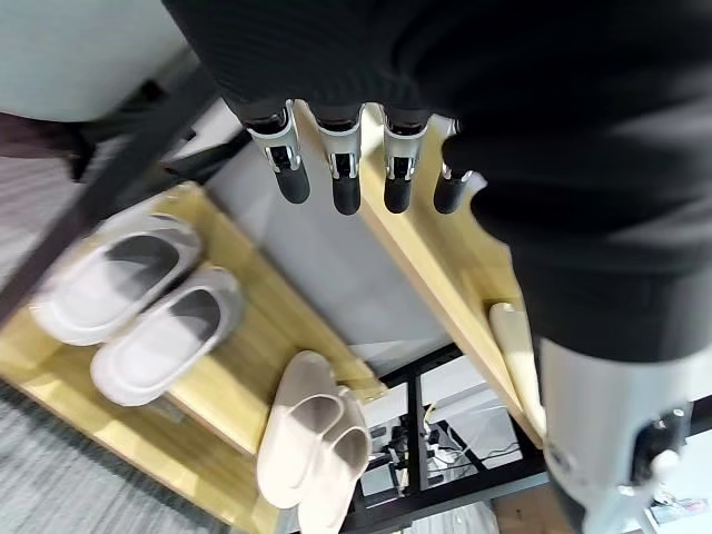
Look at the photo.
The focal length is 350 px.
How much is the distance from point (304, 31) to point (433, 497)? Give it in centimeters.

Estimated: 60.5 centimeters.

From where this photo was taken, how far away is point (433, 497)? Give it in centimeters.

The depth is 53.0 centimeters.

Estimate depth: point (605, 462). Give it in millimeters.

That's 102 millimeters.

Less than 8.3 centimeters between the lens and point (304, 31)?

yes

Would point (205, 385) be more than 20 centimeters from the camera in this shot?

yes

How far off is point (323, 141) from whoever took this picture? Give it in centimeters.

14.3 centimeters, roughly.

